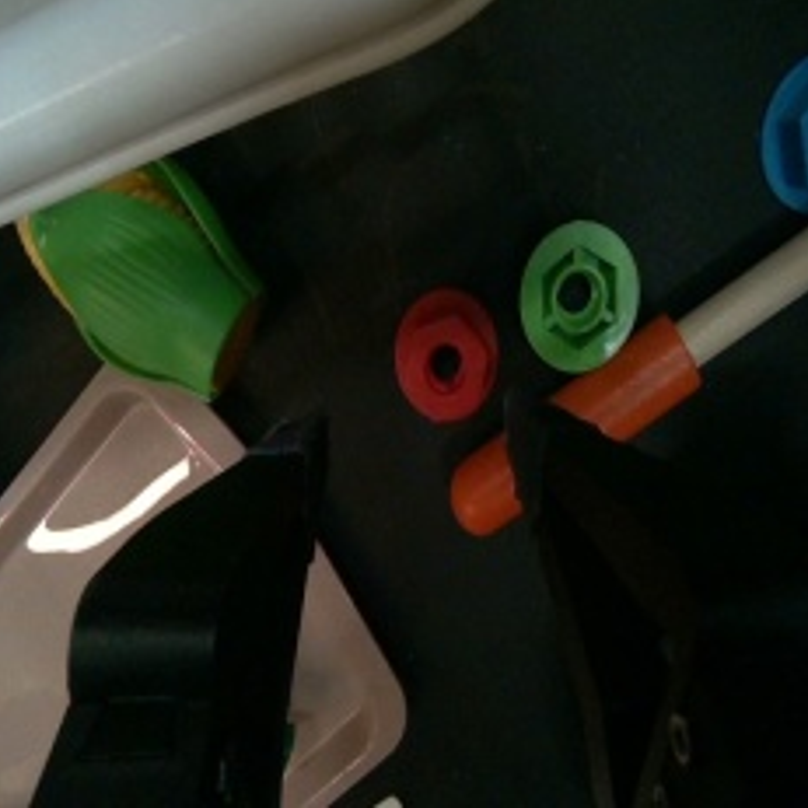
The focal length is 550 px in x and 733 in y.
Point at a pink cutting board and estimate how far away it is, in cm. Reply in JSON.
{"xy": [29, 641], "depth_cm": 23.1}
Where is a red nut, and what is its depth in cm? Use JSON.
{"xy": [445, 358], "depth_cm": 18.4}
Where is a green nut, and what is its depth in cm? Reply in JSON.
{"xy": [582, 281], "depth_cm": 17.0}
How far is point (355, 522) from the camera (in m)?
0.204
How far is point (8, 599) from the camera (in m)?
0.228
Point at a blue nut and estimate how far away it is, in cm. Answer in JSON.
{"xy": [806, 134], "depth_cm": 15.2}
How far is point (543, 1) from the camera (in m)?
0.163
